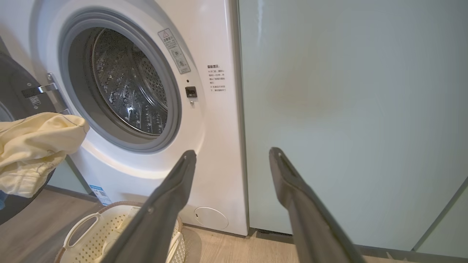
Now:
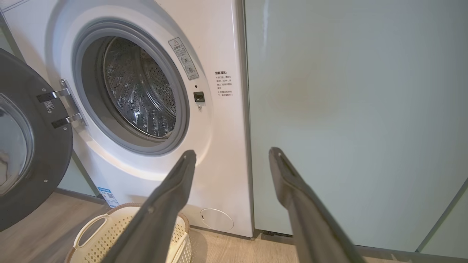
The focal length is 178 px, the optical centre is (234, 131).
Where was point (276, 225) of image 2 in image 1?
[271, 224]
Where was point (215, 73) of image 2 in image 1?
[208, 66]
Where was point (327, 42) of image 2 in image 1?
[325, 34]
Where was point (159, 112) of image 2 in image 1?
[152, 107]
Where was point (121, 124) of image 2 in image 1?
[112, 120]
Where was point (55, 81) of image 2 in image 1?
[41, 75]
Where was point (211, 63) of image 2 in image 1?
[203, 56]
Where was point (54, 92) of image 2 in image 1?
[40, 87]
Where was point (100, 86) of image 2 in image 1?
[89, 80]
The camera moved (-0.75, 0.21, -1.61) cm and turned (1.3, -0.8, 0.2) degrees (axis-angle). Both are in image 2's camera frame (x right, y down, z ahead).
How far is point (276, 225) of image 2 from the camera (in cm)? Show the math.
Same point in image 1: (271, 224)
Lens distortion: small
Corrected for the turn = (271, 224) rotated by (-1.3, 0.8, -0.2) degrees = (274, 229)
Parallax in y = 229 − 225 = 4 px, too small to triangulate
Depth ≈ 49.9 cm
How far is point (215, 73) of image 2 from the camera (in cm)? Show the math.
Same point in image 1: (208, 66)
Lens distortion: small
Corrected for the turn = (208, 66) rotated by (-1.3, 0.8, -0.2) degrees = (211, 71)
Parallax in x = 211 − 215 = -4 px, too small to triangulate
Depth ≈ 33.0 cm
